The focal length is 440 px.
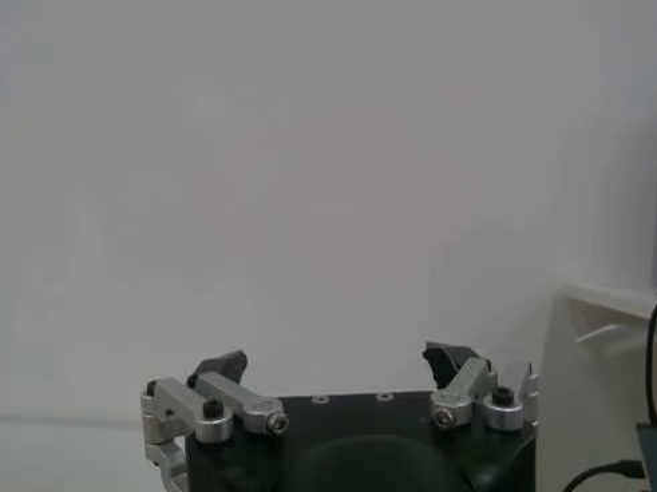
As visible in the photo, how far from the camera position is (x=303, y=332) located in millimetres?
586

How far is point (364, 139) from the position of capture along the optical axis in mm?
576

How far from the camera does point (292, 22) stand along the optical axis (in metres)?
0.56

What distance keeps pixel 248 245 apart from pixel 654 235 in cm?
54.4

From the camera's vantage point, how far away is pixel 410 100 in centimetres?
57.7

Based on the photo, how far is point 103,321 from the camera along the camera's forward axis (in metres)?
0.57

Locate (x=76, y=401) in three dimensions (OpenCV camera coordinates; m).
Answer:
(-0.340, 0.210, 0.575)

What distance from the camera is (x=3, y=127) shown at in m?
0.55

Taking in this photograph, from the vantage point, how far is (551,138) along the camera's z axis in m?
0.59

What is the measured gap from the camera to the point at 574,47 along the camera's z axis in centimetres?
58.4

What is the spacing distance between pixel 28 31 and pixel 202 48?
22.2cm

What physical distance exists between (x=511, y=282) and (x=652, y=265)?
0.19m

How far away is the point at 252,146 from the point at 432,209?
0.818ft

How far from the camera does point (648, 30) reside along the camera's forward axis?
0.59m

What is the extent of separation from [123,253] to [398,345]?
0.38 m

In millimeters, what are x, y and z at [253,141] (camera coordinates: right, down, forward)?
(-97, -135, 569)

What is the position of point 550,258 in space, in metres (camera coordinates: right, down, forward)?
(0.296, 0.017, 0.596)

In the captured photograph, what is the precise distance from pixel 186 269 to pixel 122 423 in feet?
0.74
